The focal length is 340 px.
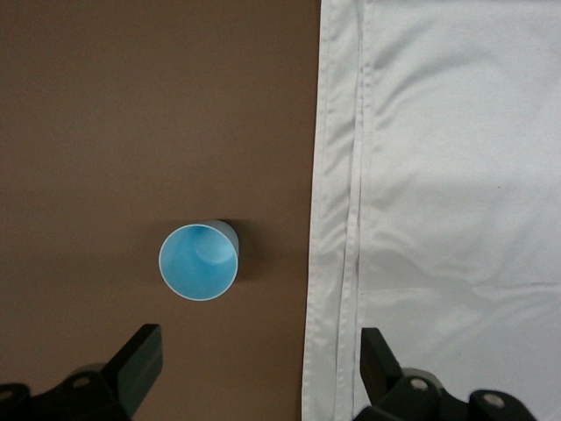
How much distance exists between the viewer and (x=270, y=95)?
0.383 m

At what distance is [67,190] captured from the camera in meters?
0.399

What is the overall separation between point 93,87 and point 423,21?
14.75 inches

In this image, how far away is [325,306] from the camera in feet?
1.370

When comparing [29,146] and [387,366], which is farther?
[29,146]

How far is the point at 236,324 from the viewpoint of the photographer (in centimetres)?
42.4

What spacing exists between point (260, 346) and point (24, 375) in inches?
12.05

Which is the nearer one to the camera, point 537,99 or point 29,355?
point 537,99

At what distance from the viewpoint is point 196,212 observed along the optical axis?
40.4 centimetres

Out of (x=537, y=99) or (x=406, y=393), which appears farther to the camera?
(x=537, y=99)

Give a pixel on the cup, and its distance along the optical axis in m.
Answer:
(199, 262), 0.400 m

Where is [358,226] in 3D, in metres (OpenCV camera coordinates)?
(0.089, 0.015, 0.403)

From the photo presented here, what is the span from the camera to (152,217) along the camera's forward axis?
15.91 inches

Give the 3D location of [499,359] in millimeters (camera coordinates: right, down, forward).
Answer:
(274, 184, 428)

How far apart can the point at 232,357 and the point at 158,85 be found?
1.114ft

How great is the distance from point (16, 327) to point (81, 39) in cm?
35.8

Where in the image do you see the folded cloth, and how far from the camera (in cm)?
(457,220), 40.1 cm

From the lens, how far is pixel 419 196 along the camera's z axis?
1.302 feet

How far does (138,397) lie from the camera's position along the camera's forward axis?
0.419 feet
